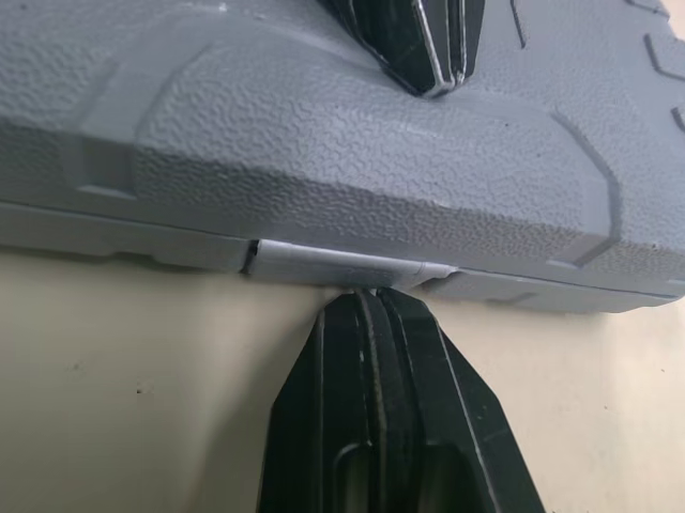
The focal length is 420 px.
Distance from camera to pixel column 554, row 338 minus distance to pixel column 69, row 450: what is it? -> 4.6 cm
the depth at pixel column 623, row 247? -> 7.9 cm
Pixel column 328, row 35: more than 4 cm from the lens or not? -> yes
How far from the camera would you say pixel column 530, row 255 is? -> 8.0 cm
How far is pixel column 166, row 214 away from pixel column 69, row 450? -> 4.6 cm
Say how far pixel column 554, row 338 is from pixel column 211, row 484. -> 9.6 cm
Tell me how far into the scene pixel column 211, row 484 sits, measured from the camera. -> 7.6 cm
